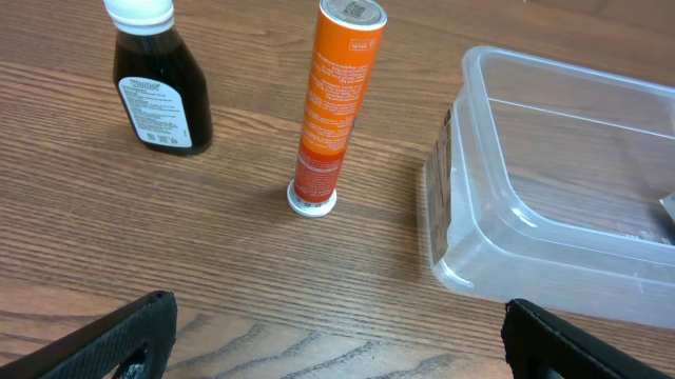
Input: Which way, left or right, would the white cap located at (141,17) travel in the picture if someone kicked it straight at the orange tube bottle located at (352,20)?
Output: right
Input: Which has fewer pixel columns between it and the image's left edge: the orange tube bottle located at (352,20) or the dark bottle located at (158,77)?
Output: the dark bottle
Input: When the container located at (550,174) is dragged toward the photo's centre, which side of it trails, left or right?
Output: right
Input: Viewing this photo on a small screen that starts at the top and scrolls down, which of the dark bottle located at (158,77) or the white cap located at (141,17) comes into view first?
Output: the white cap
Input: Cutting away the image from the top down, is the white cap located at (141,17) gone before the dark bottle located at (158,77)?
Output: yes
